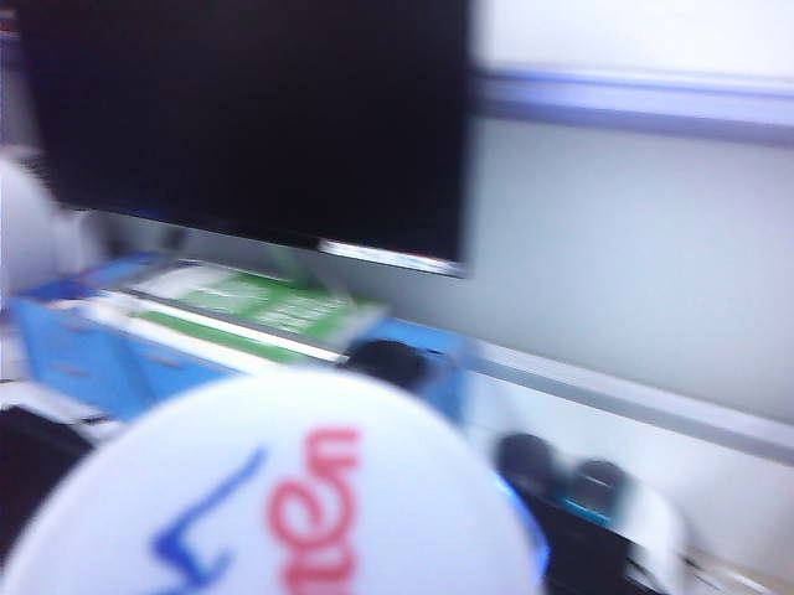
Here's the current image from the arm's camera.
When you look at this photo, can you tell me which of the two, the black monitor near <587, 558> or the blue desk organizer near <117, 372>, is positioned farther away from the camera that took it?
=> The blue desk organizer is the farther one.
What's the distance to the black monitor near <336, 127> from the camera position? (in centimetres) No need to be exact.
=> The camera is 49 cm from the black monitor near <336, 127>.
